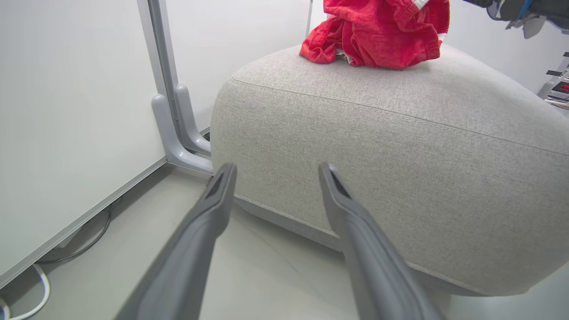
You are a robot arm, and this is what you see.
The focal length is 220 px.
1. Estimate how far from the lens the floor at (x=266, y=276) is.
41.4 cm
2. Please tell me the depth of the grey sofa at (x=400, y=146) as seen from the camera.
25.5 cm
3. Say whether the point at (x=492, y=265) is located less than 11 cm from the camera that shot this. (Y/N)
N
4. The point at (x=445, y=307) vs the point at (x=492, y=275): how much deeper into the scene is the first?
11.1 cm
